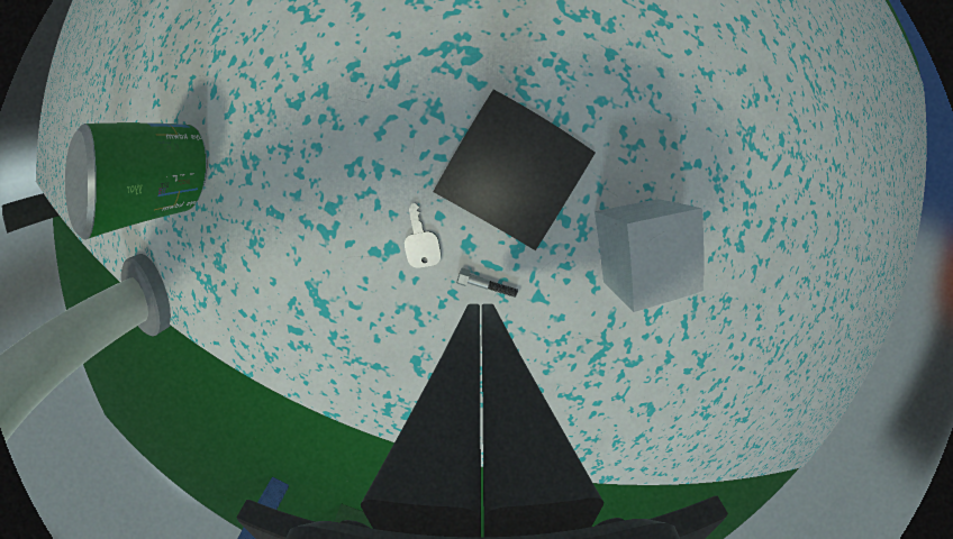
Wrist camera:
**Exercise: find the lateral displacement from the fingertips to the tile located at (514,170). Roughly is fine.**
right: 2 cm

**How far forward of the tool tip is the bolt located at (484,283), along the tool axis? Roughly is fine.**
4 cm

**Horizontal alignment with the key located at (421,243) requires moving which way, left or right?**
left

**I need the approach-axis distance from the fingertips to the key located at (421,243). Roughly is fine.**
5 cm

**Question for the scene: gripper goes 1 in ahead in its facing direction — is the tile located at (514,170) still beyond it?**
yes

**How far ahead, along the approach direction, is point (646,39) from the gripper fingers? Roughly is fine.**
5 cm

